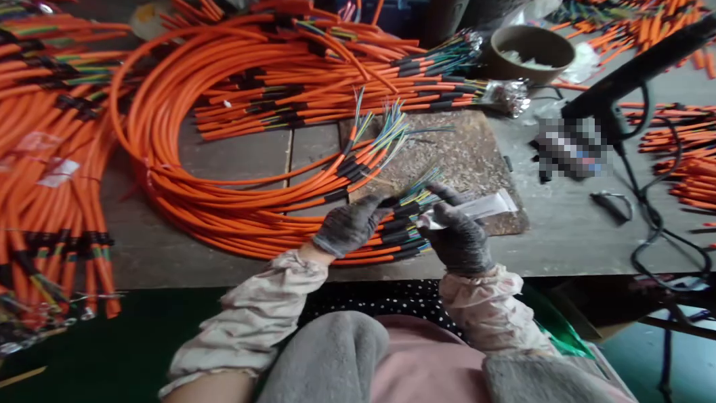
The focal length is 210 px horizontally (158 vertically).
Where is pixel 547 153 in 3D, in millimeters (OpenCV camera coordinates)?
(475, -154, 530)

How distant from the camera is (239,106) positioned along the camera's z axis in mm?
532

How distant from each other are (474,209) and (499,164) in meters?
0.333

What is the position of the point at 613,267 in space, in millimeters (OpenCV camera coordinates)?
(551, 188, 419)

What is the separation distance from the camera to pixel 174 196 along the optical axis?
43.5cm

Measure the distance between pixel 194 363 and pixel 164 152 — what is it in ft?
1.637

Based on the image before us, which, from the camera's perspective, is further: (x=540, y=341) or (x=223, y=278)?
(x=223, y=278)

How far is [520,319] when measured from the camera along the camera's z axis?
10.33 inches

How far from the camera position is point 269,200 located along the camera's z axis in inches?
17.09

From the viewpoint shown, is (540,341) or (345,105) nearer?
(540,341)

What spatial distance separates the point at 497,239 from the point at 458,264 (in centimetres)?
23.3

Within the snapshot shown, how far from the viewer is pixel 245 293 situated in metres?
0.261

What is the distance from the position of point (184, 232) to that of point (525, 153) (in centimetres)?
80.6

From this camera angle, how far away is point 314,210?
17.77 inches

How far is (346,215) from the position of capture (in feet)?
0.913

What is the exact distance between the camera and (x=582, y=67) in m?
0.639

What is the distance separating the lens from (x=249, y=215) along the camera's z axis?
429 millimetres

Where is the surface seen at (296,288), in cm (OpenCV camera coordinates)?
(-7.8, 14.9, 25.9)

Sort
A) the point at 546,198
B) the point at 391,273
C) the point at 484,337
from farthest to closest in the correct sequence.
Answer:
1. the point at 546,198
2. the point at 391,273
3. the point at 484,337

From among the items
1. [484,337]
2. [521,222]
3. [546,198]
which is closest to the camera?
[484,337]

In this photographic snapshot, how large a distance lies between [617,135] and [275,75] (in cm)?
81.3

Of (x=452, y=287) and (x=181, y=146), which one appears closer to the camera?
(x=452, y=287)

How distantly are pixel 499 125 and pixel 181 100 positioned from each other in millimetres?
733
